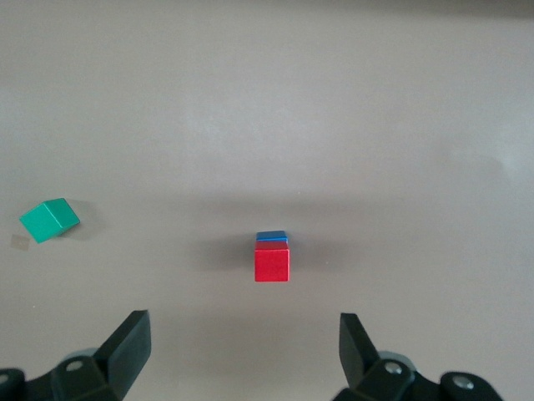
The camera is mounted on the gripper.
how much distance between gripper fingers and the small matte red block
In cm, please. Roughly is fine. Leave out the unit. 30
